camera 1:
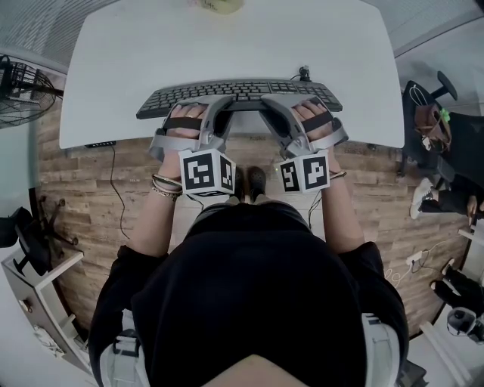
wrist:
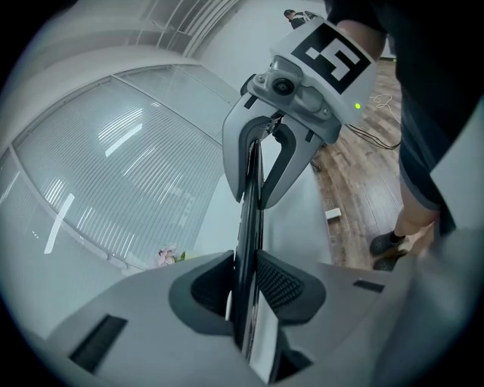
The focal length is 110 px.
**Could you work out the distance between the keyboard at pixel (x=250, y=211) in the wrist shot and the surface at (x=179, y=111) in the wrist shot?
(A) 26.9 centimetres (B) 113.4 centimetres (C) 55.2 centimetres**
B

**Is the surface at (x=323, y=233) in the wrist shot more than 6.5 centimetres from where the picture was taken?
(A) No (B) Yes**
B

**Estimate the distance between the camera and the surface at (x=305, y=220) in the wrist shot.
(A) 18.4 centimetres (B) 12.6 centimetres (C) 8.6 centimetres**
A

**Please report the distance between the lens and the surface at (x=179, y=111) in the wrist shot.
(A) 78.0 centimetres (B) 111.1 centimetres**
A

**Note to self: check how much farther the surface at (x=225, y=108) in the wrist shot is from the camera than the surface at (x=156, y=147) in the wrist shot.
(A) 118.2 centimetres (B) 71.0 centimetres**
B

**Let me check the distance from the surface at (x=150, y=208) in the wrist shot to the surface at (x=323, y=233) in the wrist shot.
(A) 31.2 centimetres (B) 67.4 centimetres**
B

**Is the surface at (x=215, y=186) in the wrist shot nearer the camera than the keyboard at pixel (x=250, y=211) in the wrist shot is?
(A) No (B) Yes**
A

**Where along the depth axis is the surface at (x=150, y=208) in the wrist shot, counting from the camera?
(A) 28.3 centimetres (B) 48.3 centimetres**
B

